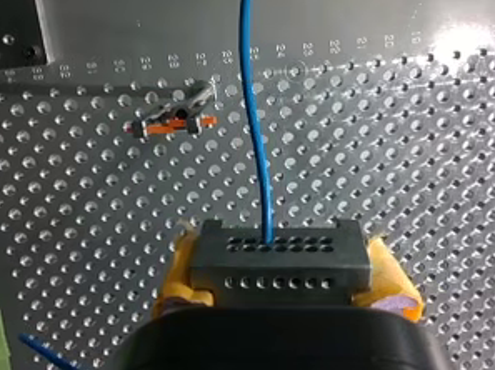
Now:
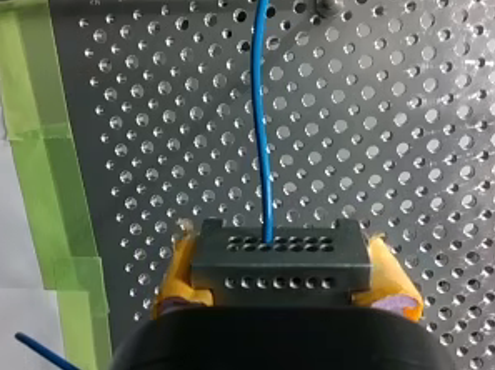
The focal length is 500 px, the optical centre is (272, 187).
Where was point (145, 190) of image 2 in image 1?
[39, 249]
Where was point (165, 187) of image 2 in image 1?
[59, 246]
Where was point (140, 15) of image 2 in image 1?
[30, 96]
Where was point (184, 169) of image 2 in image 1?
[76, 230]
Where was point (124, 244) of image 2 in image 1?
[21, 296]
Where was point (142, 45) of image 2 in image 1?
[32, 122]
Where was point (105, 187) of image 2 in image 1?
[1, 247]
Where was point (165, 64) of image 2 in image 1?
[55, 139]
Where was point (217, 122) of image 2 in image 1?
[106, 190]
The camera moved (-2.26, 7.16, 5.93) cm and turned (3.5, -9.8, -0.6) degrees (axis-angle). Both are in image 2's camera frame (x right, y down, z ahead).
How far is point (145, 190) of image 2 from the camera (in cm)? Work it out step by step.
Same point in image 1: (39, 249)
Lens distortion: small
Without the rotation = (39, 249) rotated by (-3.5, 9.8, 0.6) degrees = (134, 274)
Parallax in y = 274 - 190 = 84 px
Pixels from centre = 274 - 187 = 87 px
Depth = (focal length * move down - pixels from centre * move ahead) / parallax = (500 * 7.16 - 87 * 5.93) / 84 = (3580 - 515.91) / 84 = 3064.09 / 84 = 36.5 cm
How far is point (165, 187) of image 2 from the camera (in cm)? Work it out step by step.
Same point in image 1: (59, 246)
Lens distortion: small
Without the rotation = (59, 246) rotated by (-3.5, 9.8, 0.6) degrees = (152, 271)
Parallax in y = 271 - 187 = 84 px
Pixels from centre = 271 - 187 = 84 px
Depth = (focal length * move down - pixels from centre * move ahead) / parallax = (500 * 7.16 - 84 * 5.93) / 84 = (3580 - 498.12) / 84 = 3081.88 / 84 = 36.7 cm
